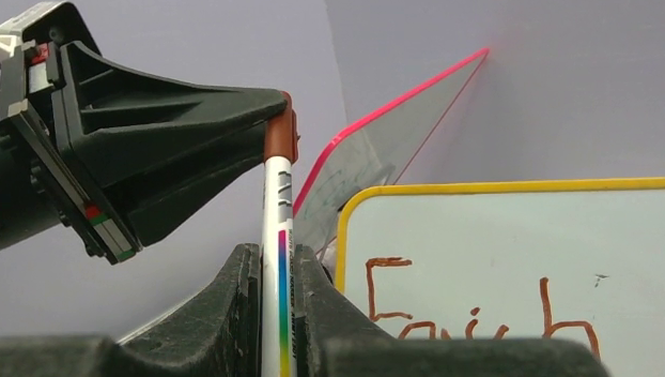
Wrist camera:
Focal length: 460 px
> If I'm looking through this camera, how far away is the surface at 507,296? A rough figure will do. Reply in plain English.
It's 0.25m away.
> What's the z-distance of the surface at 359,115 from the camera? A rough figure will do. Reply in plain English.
That's 0.88m.
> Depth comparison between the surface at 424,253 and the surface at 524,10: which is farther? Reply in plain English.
Probably the surface at 524,10.
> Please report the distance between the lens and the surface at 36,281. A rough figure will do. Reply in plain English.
Close to 0.55m.
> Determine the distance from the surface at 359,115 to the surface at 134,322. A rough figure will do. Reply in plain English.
Roughly 0.53m in a straight line.
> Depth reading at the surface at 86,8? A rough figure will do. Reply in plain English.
About 0.55m from the camera.
